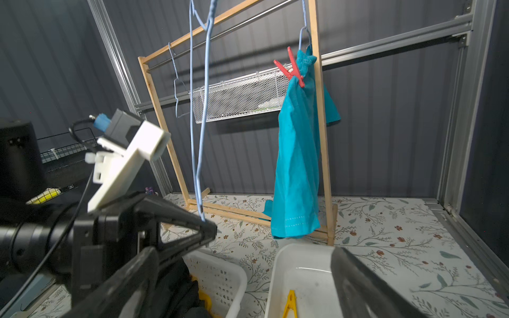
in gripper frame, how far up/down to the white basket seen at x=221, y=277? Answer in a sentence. It's 31.3cm down in the gripper's frame.
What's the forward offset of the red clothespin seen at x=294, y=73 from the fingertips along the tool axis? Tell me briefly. Roughly 22.0cm.
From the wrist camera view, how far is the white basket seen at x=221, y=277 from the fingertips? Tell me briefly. 36.5cm in a straight line.
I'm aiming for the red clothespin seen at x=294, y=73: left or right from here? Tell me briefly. Looks like right.
